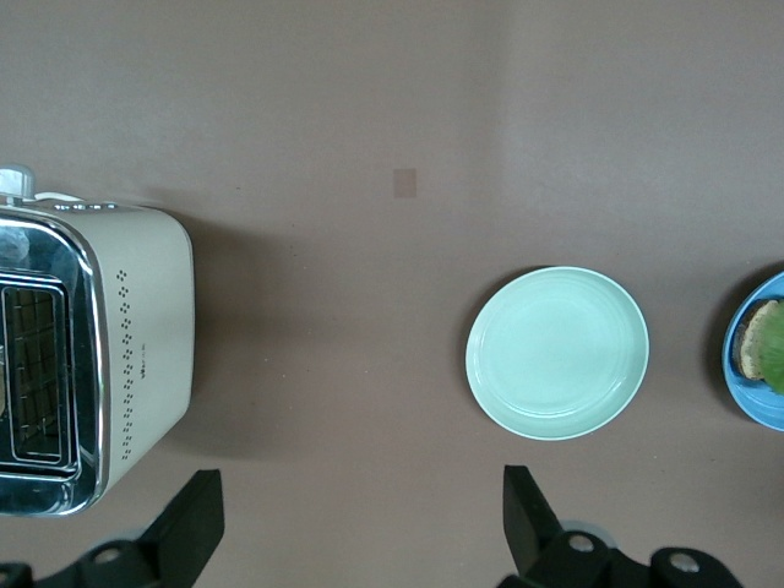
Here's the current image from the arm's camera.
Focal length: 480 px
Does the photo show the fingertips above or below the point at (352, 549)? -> above
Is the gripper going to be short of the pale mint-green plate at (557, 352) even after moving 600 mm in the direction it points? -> no
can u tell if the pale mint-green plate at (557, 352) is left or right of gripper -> right
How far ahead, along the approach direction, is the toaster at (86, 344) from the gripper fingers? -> 18.8 cm
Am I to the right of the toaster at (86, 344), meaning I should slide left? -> yes
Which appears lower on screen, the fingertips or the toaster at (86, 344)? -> the fingertips
